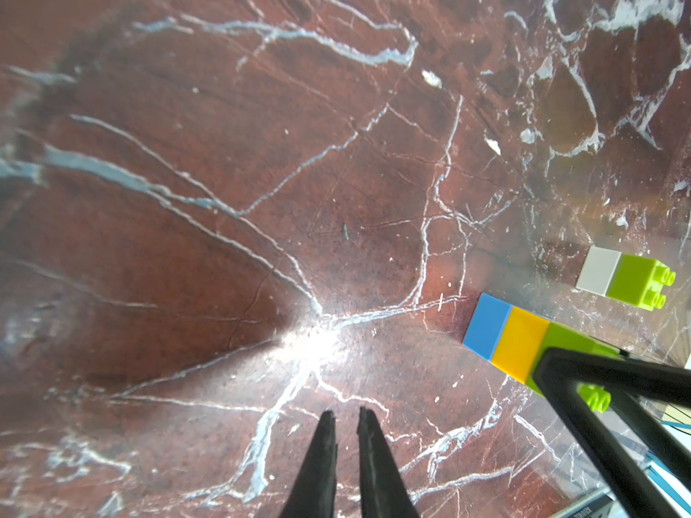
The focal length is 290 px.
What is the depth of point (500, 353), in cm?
15.5
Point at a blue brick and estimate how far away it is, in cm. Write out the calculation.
Pixel: (490, 317)
Edge pixels: (476, 353), (497, 298)
Size in pixels = √((497 - 476)² + (353 - 298)²) = 59 px
Real size ≈ 3.1 cm
Depth = focal length × real size / size in pixels = 290 × 3.1 / 59 = 15.2 cm
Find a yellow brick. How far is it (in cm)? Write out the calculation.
Pixel: (524, 330)
Edge pixels: (507, 373), (531, 313)
Size in pixels = √((531 - 507)² + (373 - 313)²) = 65 px
Real size ≈ 3.2 cm
Depth = focal length × real size / size in pixels = 290 × 3.2 / 65 = 14.3 cm
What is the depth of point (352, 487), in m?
0.156
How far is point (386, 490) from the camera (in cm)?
6.2
